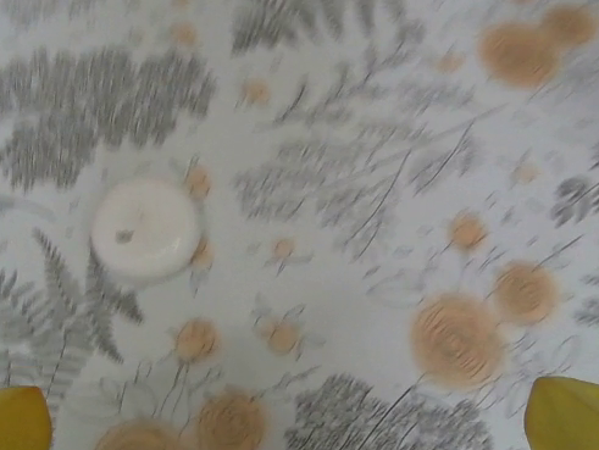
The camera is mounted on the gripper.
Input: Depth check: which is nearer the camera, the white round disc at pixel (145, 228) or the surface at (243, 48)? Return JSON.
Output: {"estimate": "white round disc at pixel (145, 228)"}
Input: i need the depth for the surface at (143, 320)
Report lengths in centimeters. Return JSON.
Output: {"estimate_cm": 21.1}
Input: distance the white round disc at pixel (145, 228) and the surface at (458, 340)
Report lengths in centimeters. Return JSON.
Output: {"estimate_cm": 14.8}
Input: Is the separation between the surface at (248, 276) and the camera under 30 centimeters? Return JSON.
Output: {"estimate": true}
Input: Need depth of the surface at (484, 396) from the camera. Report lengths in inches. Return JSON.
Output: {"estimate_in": 8.2}
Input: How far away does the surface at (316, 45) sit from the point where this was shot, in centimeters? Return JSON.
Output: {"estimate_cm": 27.6}
